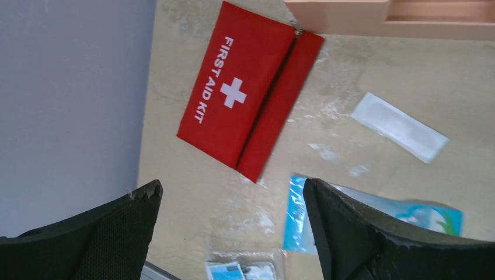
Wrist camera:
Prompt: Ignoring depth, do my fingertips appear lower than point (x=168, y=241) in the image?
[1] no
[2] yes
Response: [1] no

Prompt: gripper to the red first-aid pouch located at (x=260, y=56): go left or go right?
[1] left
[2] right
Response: [2] right

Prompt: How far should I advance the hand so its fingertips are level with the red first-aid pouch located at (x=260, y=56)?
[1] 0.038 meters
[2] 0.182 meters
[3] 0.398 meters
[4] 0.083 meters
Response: [2] 0.182 meters

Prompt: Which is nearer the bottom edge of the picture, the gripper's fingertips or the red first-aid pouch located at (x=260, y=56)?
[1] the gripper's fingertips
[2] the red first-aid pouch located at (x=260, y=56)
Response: [1] the gripper's fingertips

